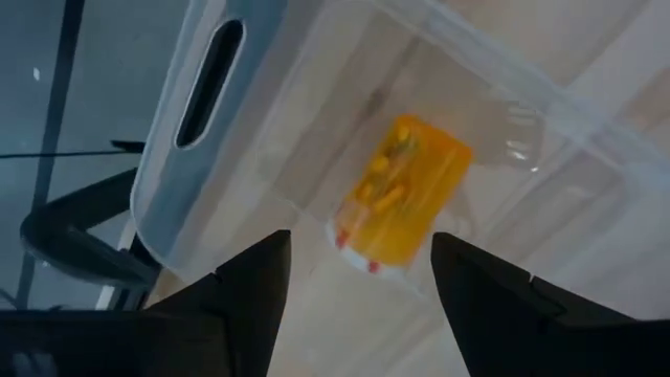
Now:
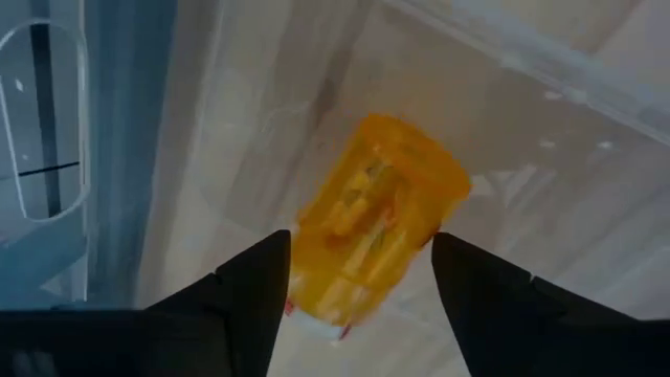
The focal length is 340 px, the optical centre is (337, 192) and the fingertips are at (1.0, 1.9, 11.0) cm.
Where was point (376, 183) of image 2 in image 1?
[402, 165]
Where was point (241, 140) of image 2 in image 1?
[299, 131]
